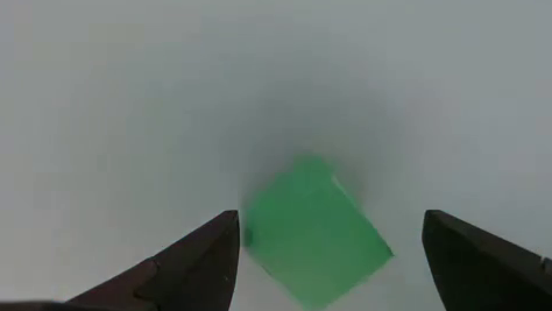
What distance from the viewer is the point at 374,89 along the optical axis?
12.0 centimetres

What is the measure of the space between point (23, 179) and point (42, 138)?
1.5cm

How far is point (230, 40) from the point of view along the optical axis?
0.372 feet

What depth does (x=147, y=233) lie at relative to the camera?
0.411 ft

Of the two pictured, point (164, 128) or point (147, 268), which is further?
point (164, 128)

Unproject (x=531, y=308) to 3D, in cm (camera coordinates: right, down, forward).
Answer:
(4.4, 2.6, 6.1)

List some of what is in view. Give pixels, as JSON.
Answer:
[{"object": "small green block", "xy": [315, 232]}]

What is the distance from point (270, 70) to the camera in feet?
0.381

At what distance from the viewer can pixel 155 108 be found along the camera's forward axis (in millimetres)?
116

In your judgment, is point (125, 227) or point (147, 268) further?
point (125, 227)

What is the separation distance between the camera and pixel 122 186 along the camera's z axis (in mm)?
121

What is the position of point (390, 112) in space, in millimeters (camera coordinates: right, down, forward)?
(38, -14, 123)

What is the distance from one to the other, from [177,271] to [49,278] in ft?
0.273

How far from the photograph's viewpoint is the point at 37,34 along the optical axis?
0.357ft

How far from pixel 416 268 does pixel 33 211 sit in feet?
0.432

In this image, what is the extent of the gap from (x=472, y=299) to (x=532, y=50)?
9.1 cm

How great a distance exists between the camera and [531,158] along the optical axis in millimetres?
131
